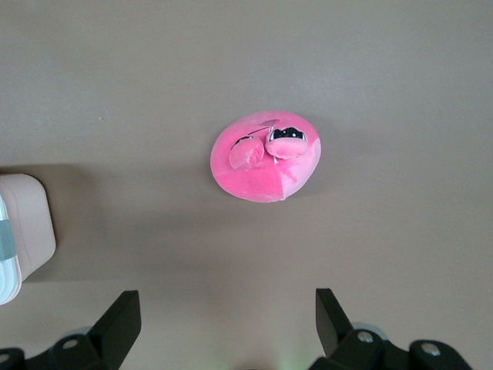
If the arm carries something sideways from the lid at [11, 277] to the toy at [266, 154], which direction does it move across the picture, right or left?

right

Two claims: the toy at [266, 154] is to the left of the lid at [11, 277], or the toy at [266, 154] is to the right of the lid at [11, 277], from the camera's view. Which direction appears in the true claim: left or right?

right

